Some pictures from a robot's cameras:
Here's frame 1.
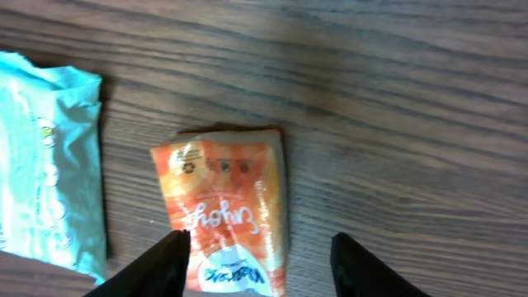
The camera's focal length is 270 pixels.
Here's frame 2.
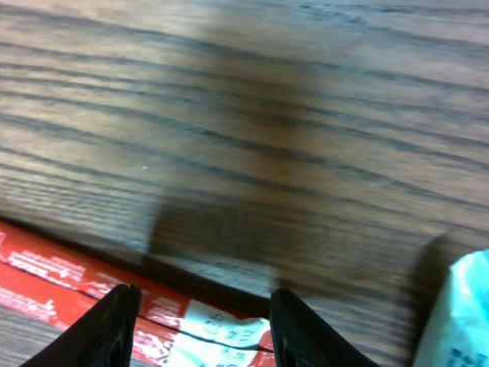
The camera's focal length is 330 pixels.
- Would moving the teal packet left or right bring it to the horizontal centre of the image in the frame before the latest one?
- Right.
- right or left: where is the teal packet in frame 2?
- Right.
